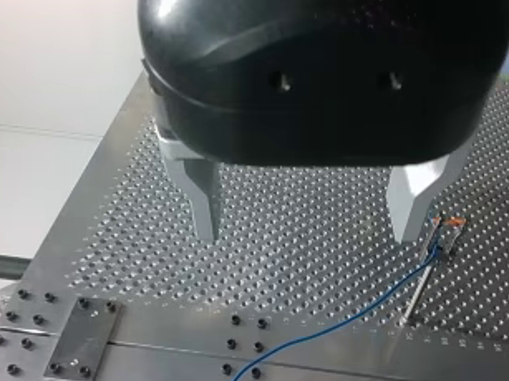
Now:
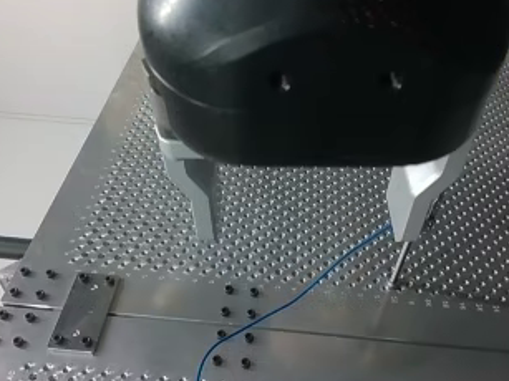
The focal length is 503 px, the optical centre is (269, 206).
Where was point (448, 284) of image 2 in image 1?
[465, 321]
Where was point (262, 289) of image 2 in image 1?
[270, 320]
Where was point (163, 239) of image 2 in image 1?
[168, 264]
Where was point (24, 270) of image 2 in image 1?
[21, 293]
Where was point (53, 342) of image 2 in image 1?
[50, 371]
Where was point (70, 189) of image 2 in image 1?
[73, 208]
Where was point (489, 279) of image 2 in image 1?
[508, 317]
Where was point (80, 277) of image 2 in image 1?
[80, 302]
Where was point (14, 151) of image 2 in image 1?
[16, 165]
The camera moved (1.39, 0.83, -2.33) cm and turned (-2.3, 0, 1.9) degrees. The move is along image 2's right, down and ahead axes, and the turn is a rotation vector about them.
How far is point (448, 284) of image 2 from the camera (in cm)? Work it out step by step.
Same point in image 1: (465, 321)
Lens distortion: small
Without the rotation = (465, 321) rotated by (2.3, 0, -1.9) degrees = (467, 293)
Disparity in x = 467 - 448 = 19 px
Pixels from centre = 467 - 269 = 198 px
Depth = (focal length · move right - pixels from centre · move ahead) / disparity = (503 · 1.39 - 198 · (-2.33)) / 19 = (699.17 - (-461.34)) / 19 = 1160.51 / 19 = 61.1 cm
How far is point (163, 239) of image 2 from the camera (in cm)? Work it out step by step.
Same point in image 1: (168, 264)
Lens distortion: small
Without the rotation = (168, 264) rotated by (2.3, 0, -1.9) degrees = (170, 247)
Disparity in y = 247 - 239 = 8 px, too small to triangulate
Depth by eye ≈ 64.6 cm
